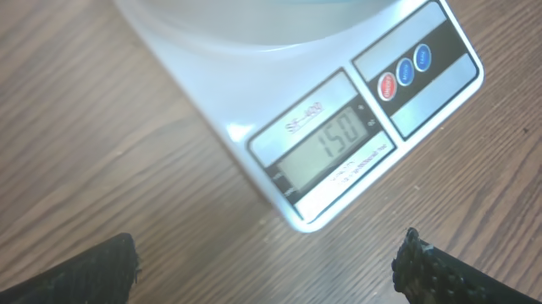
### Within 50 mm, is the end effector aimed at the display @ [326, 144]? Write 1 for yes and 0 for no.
1

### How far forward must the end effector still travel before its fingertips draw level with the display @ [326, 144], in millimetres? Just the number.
64

